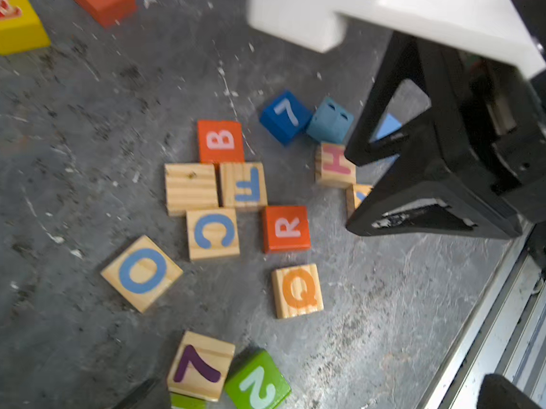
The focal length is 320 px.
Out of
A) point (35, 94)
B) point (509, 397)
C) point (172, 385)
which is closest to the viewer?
point (509, 397)

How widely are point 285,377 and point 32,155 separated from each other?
0.652 feet

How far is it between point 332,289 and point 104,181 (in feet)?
0.537

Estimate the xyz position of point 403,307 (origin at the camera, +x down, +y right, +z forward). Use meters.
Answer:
(0.077, 0.105, 0.238)

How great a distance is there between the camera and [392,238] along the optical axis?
255mm

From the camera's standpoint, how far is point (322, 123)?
251mm

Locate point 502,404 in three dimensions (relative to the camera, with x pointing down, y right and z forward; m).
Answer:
(0.050, 0.061, 0.074)

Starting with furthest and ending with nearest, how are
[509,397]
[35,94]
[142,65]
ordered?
[142,65] > [35,94] > [509,397]

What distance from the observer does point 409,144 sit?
4.70 inches

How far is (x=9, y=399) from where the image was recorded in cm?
17.8

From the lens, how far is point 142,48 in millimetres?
257

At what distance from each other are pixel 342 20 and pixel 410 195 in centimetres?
6.3

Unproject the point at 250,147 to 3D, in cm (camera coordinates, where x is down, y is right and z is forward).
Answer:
(-4.0, -1.4, 25.1)

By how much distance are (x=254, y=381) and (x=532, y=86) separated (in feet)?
0.617

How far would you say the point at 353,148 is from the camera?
0.190 metres

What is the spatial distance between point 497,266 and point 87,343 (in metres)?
0.322

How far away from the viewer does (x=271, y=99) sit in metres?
0.269

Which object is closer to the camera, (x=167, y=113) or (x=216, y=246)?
(x=216, y=246)

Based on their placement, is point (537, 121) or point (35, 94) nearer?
point (537, 121)

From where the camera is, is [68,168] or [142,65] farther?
[142,65]

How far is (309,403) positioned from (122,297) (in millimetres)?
130

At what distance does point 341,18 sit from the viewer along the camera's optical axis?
0.311 feet

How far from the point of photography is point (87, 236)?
20.8 centimetres
